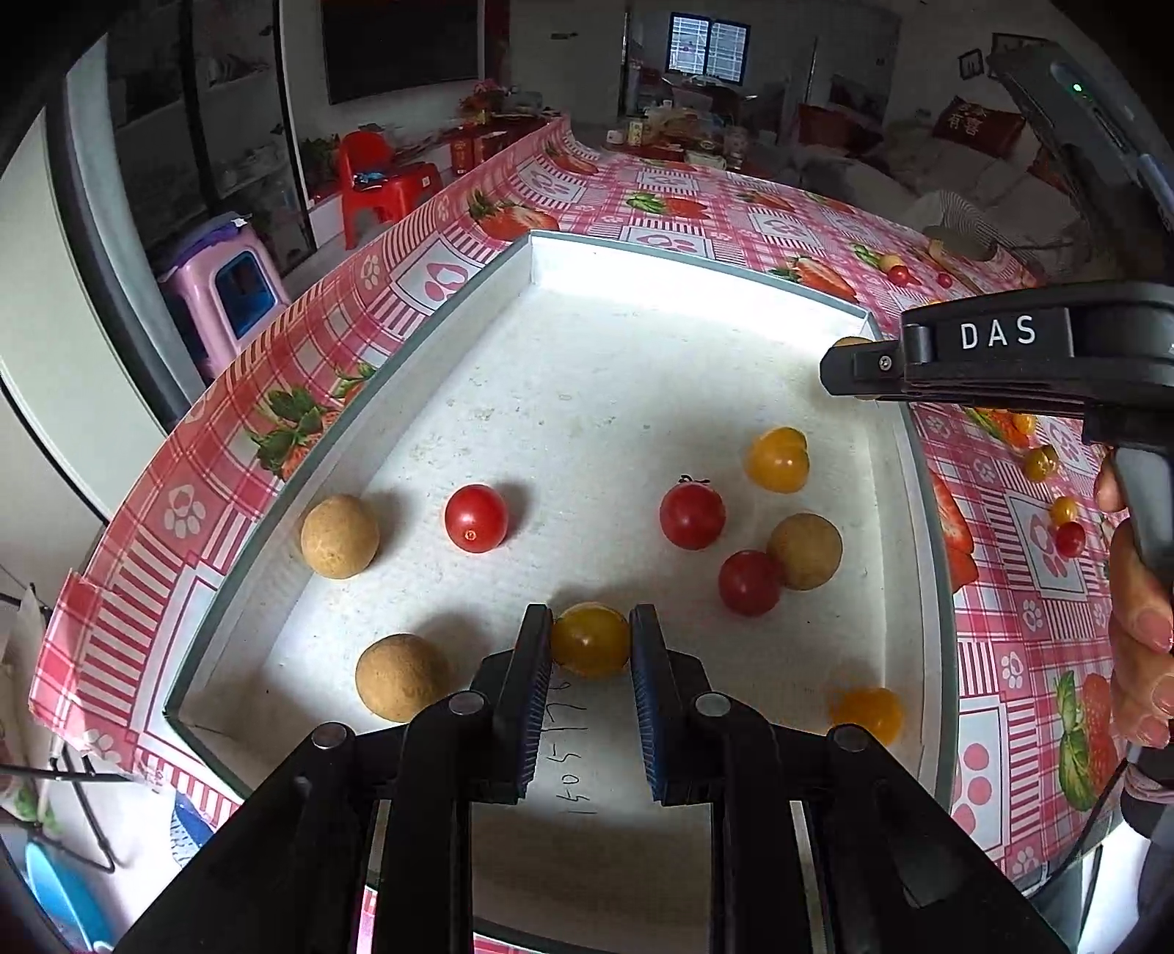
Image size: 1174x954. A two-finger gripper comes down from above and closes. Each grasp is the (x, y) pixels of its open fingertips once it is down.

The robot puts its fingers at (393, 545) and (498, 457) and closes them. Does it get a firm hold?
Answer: No

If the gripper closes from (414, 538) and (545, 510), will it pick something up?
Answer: Yes

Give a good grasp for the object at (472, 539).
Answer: [[419, 549], [542, 516]]

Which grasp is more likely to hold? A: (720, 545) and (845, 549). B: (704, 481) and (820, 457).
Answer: B

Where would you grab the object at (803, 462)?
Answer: [[720, 448], [822, 507]]

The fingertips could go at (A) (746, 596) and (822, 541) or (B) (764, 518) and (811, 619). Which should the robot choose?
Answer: B

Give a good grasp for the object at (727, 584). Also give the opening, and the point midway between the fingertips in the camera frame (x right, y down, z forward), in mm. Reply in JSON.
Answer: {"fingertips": [[674, 644], [825, 509]], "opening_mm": 82, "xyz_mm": [56, 22, 140]}

